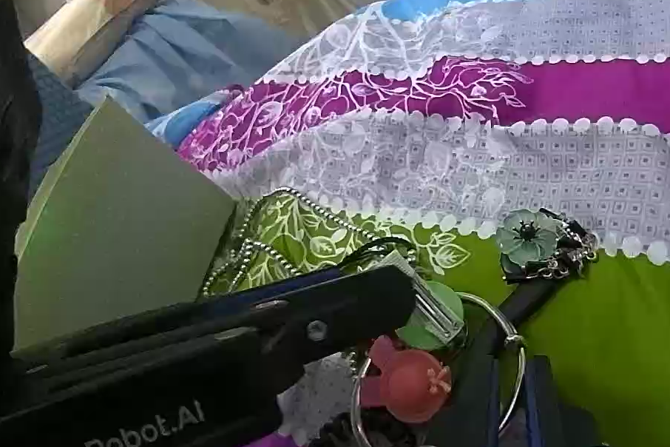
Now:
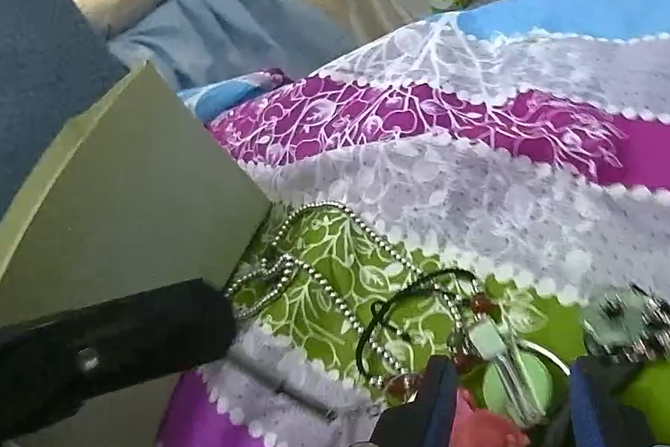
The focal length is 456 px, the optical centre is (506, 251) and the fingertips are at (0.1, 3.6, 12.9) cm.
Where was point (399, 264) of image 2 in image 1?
[343, 229]
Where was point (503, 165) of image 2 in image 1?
[418, 125]
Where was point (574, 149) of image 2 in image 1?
[478, 99]
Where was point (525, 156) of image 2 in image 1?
[436, 114]
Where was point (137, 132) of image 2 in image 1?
[108, 159]
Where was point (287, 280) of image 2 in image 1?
[249, 261]
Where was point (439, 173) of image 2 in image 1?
[365, 143]
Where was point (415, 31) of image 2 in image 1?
[345, 25]
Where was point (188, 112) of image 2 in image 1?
[156, 139]
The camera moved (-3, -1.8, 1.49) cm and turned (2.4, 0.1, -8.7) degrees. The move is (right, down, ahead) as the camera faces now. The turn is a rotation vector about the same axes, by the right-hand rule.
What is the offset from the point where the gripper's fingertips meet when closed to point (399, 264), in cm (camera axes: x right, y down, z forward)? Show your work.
Match in image 1: (343, 229)
Lens distortion: too large to triangulate
Depth ≈ 19.0 cm
Right of the camera = (x - centre x) * depth / focal length = (399 - 506) * 19.0 / 456 = -4.5 cm
Down from the camera = (y - centre y) * depth / focal length = (264 - 251) * 19.0 / 456 = 0.5 cm
From the fingertips = (right, down, depth) - fingertips = (-4.5, 0.5, 19.0) - (0.1, 3.6, 12.9) = (-4.6, -3.1, 6.1) cm
Is that point where the fingertips would close? no
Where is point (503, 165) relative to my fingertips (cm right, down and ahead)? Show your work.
Match in image 1: (418, 125)
Lens distortion: small
With the camera's turn undone = (418, 125) rotated by (-2.4, -0.1, 8.7) degrees = (437, 133)
Disparity in x = 437 - 503 = -66 px
Pixels from centre = 437 - 506 = -69 px
Depth = (focal length * move right - pixels from centre * move ahead) / disparity = (456 * (-3) - (-69) * 1.49) / (-66) = (-1368 - (-102.81)) / (-66) = -1265.19 / (-66) = 19.2 cm
Right of the camera = (x - centre x) * depth / focal length = (503 - 506) * 19.2 / 456 = -0.1 cm
Down from the camera = (y - centre y) * depth / focal length = (165 - 251) * 19.2 / 456 = -3.6 cm
From the fingertips = (right, down, depth) - fingertips = (-0.1, -3.6, 19.2) - (0.1, 3.6, 12.9) = (-0.2, -7.2, 6.3) cm
Is that point where the fingertips would close? no
